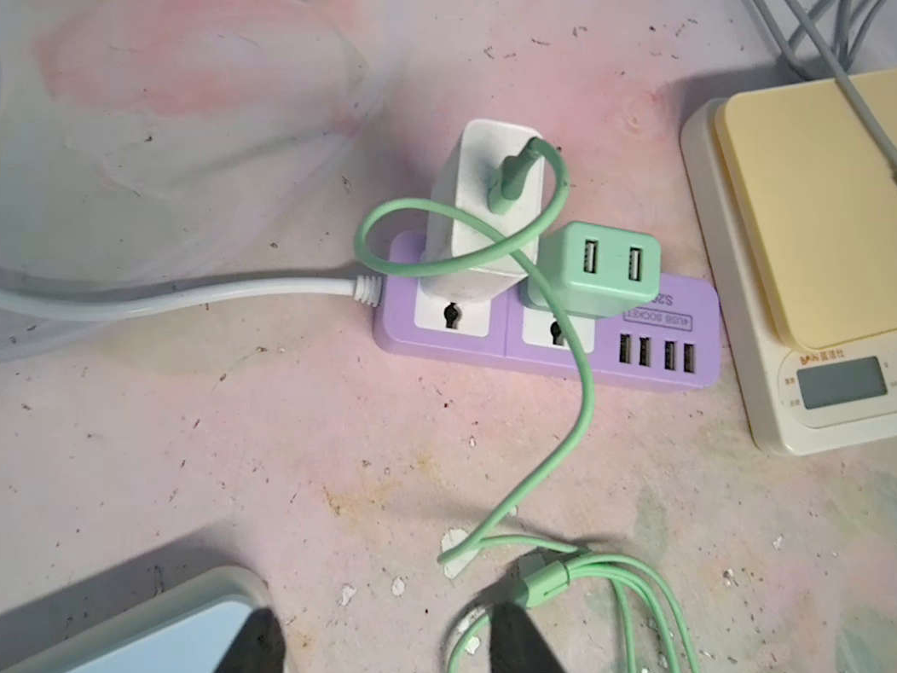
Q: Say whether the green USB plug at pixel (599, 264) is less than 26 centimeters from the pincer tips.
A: Yes
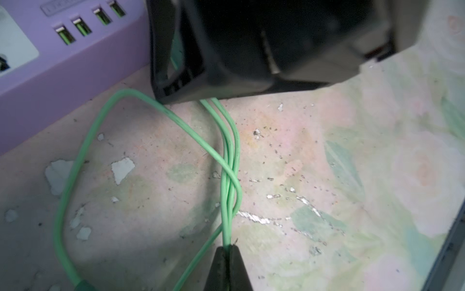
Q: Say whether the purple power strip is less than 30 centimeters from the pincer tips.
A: Yes
